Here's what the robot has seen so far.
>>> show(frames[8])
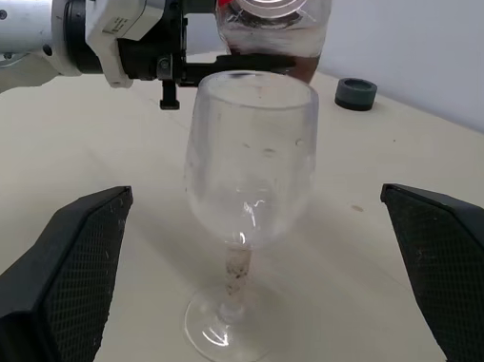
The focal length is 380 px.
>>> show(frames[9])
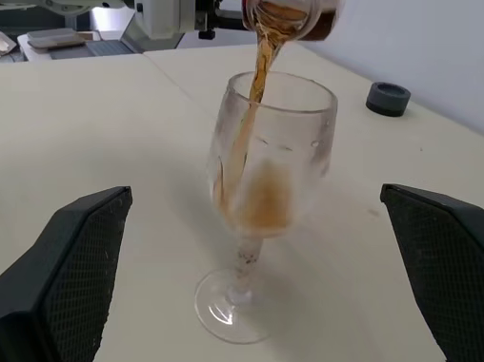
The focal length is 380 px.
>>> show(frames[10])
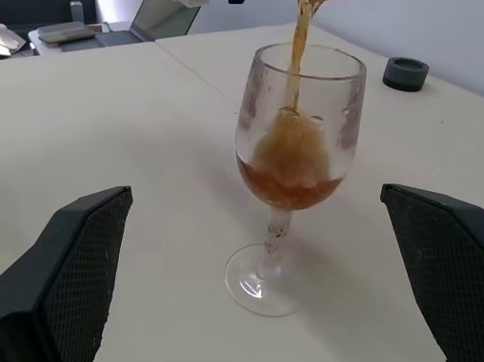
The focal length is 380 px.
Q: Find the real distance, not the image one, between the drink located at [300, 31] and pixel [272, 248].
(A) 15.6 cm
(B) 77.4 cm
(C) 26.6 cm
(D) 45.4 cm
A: (A)
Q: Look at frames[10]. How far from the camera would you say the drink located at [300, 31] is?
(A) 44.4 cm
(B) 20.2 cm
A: (B)
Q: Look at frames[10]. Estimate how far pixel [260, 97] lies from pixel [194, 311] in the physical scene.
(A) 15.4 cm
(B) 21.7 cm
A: (A)
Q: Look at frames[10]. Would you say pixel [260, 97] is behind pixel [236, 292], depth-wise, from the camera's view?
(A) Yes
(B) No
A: (B)
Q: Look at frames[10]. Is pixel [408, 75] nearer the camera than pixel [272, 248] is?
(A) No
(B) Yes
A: (A)
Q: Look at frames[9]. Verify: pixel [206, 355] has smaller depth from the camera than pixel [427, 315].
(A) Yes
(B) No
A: (B)
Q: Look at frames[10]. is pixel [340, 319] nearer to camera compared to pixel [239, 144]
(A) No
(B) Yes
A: (A)
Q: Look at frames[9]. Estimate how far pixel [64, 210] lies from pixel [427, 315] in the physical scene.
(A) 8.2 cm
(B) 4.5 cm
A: (A)
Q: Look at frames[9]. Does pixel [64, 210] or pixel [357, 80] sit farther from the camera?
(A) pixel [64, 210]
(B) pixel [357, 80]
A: (B)
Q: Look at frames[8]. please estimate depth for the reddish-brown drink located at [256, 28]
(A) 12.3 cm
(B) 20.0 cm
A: (B)
